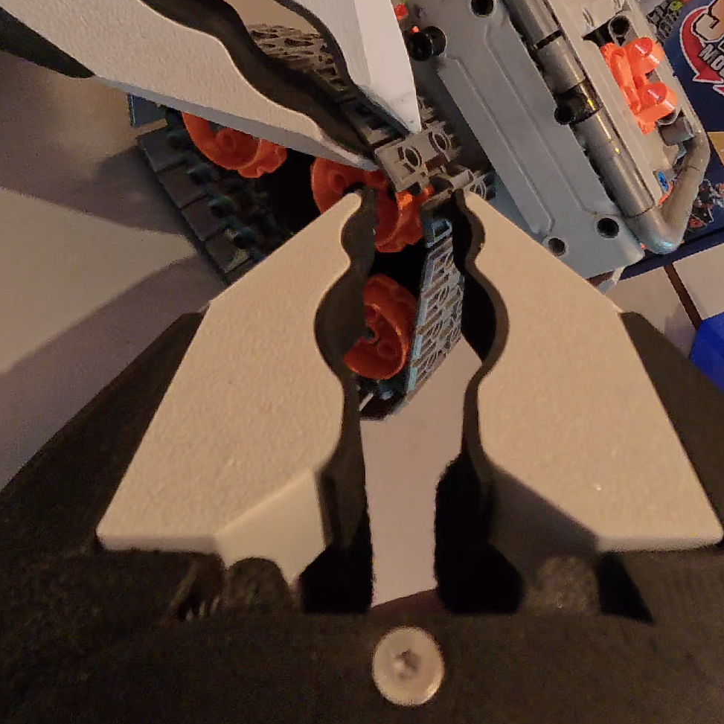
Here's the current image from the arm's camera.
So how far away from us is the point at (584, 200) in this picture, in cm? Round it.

14 cm

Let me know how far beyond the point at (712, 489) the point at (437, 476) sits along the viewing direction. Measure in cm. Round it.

16 cm

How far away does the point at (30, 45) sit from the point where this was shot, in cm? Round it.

11 cm

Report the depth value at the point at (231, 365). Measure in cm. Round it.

9 cm

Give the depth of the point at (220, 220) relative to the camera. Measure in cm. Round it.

19 cm

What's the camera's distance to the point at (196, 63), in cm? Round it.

11 cm

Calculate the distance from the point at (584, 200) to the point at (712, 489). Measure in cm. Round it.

9 cm

